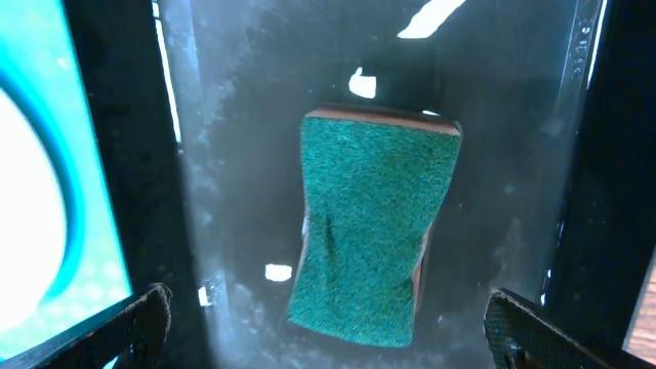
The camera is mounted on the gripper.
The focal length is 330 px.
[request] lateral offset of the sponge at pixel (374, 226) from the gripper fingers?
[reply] It's 1.8 centimetres to the right.
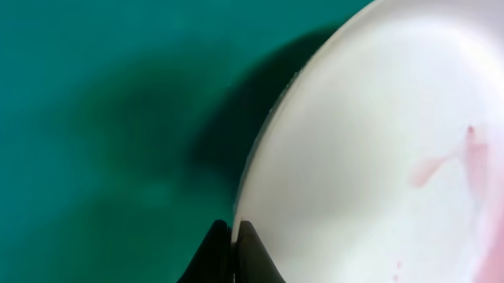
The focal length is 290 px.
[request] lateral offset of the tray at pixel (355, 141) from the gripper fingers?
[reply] It's 5.1 centimetres to the right.
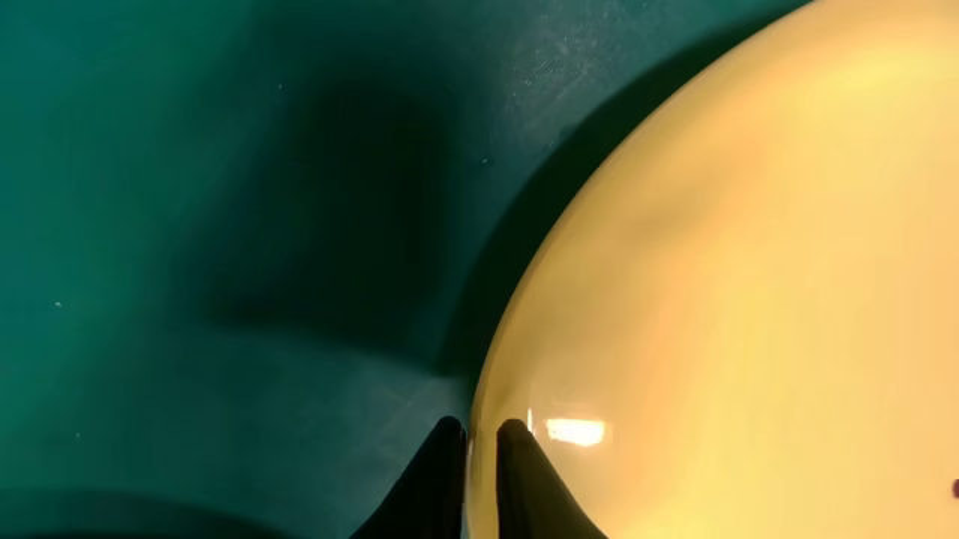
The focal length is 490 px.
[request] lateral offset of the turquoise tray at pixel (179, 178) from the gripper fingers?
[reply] It's 5.7 centimetres to the left.
